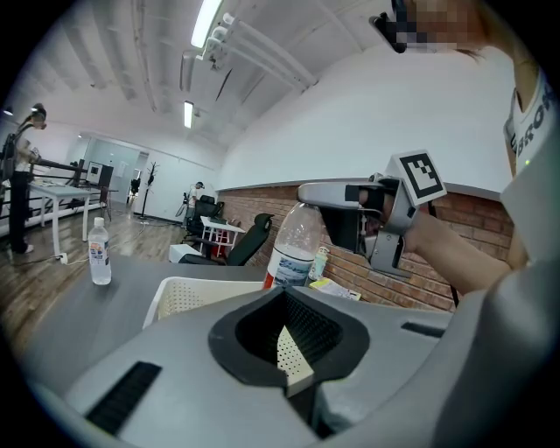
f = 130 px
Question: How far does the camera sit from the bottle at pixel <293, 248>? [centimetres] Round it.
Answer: 17 cm

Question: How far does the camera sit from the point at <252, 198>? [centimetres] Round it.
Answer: 203 cm

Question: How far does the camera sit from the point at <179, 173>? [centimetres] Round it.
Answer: 363 cm

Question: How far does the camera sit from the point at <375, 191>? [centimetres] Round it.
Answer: 14 cm

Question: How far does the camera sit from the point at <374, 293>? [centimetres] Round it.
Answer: 60 cm

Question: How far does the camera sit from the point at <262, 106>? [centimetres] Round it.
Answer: 216 cm

